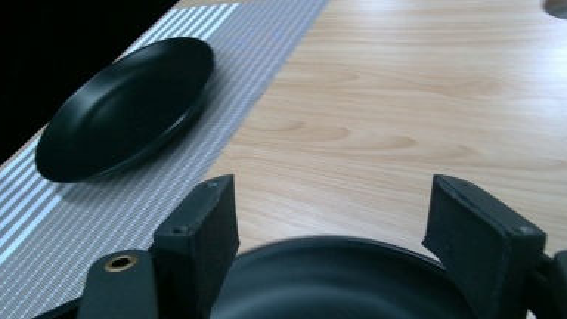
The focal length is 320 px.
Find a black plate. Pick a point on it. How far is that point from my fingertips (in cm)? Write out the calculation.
Where the fingertips would meet: at (331, 195), depth ≈ 11.2 cm
Black plate: at (129, 108), depth ≈ 36.0 cm
Forward = object depth - fingertip depth = 36.0 - 11.2 = 24.8 cm
Right of the fingertips ≈ -20.9 cm
Down from the fingertips ≈ -8.4 cm
Straight-line distance = √(forward² + right² + down²) = √(24.8² + (-20.9)² + (-8.4)²) = 33.5 cm
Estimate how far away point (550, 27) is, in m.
0.241
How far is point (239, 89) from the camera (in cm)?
32.5
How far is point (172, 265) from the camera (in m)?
0.069
